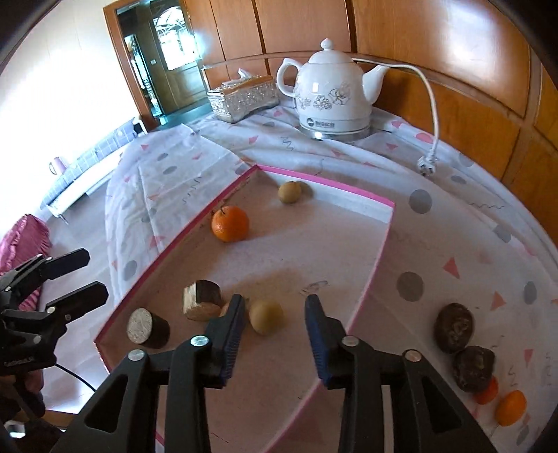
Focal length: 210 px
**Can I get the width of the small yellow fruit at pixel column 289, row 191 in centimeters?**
2.7 cm

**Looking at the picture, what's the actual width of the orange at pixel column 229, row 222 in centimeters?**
4.0 cm

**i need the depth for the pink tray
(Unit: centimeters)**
21.5 cm

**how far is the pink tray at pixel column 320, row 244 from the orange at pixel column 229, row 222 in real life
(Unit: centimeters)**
9.5 cm

